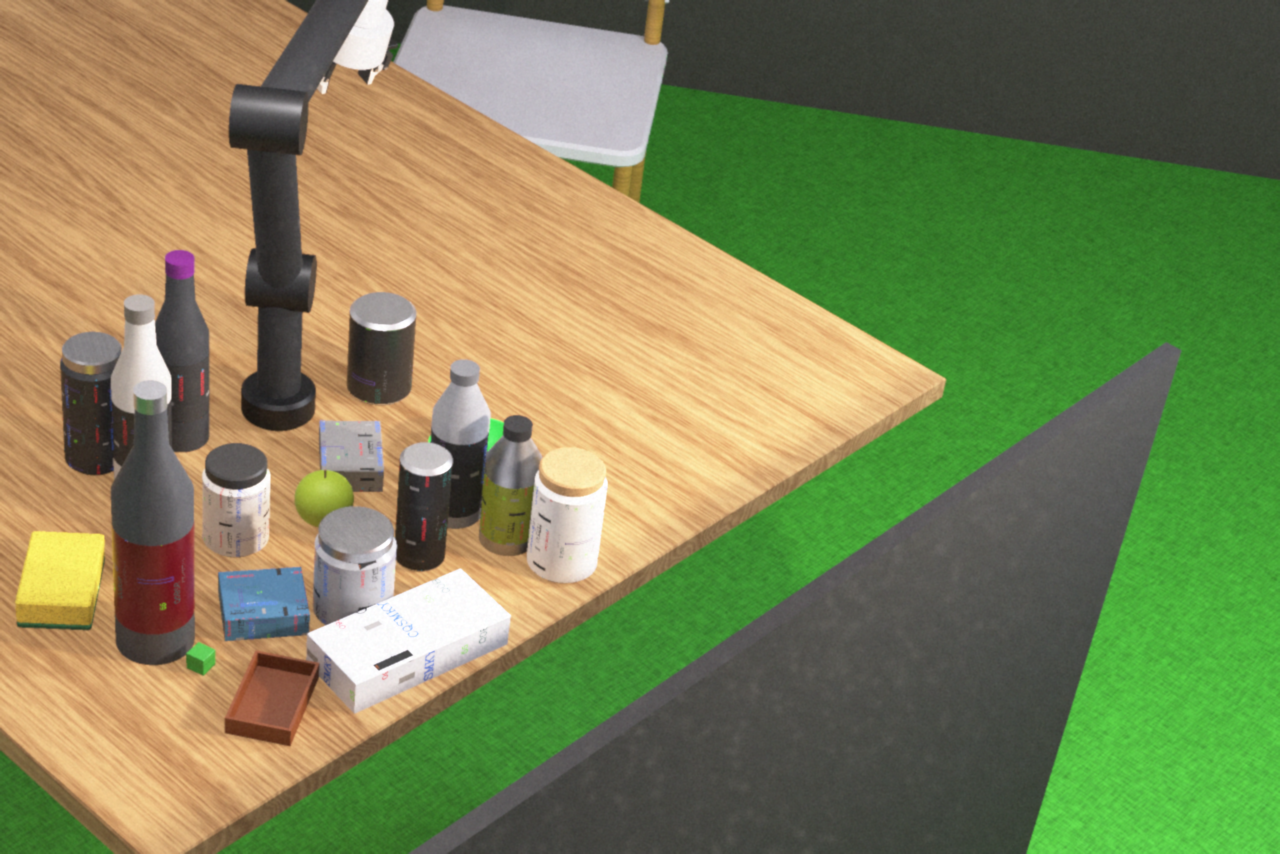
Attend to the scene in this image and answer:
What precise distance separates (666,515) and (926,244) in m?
2.025

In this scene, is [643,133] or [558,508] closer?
[558,508]

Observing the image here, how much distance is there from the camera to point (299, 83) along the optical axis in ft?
7.359

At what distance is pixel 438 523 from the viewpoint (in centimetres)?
230.9

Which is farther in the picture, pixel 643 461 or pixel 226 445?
pixel 643 461

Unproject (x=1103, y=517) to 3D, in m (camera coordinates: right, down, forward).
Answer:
(0.524, 0.102, 2.570)

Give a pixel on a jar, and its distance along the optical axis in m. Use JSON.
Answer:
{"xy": [235, 500], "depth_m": 2.278}

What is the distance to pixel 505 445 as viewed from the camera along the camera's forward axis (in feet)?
7.601

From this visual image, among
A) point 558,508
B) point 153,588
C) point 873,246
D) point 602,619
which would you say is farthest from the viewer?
point 873,246

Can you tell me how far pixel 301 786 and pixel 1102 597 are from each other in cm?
106.2

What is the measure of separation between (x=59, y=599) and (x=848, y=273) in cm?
230.8

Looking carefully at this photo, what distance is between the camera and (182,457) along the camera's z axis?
245.2 cm

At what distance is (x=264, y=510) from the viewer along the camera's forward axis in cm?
231.0

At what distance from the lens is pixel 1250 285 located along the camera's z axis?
4.382 metres

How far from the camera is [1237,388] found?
13.411 feet

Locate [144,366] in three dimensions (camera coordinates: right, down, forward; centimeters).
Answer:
(-50.1, -6.1, 229.5)

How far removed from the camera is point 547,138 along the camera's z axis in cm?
360.5

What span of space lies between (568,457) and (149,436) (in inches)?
17.83
